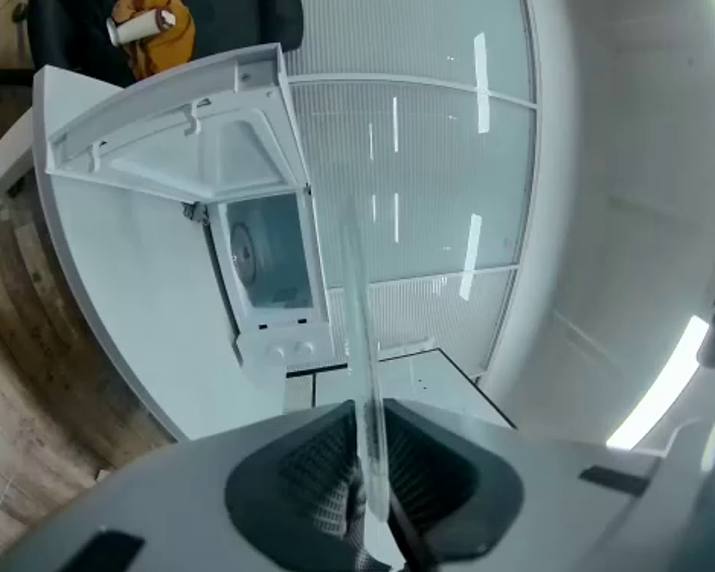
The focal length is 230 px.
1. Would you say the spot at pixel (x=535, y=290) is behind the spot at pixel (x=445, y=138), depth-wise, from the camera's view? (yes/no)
Yes.
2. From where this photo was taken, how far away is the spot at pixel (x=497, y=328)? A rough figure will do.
1.8 m.
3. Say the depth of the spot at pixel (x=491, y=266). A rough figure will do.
1.5 m.
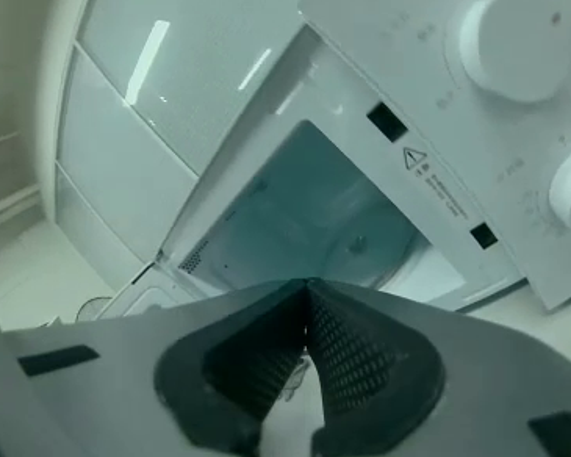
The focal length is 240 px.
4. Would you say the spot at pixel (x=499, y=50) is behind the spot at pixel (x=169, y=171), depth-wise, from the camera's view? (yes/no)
No.
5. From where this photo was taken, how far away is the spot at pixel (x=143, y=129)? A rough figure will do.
1.0 m.
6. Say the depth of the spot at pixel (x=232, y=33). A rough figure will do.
0.7 m.
